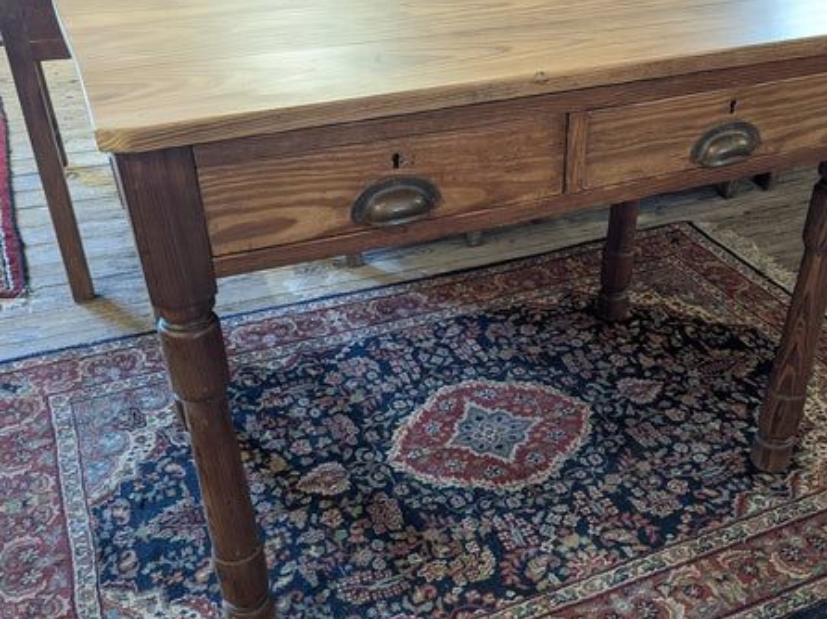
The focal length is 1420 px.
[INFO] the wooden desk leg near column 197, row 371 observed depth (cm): 166.0
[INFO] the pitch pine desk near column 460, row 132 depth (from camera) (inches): 65.7
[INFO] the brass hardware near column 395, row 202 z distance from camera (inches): 65.5
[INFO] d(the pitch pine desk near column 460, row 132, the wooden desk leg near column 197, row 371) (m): 0.416
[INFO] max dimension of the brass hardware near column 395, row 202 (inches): 4.1
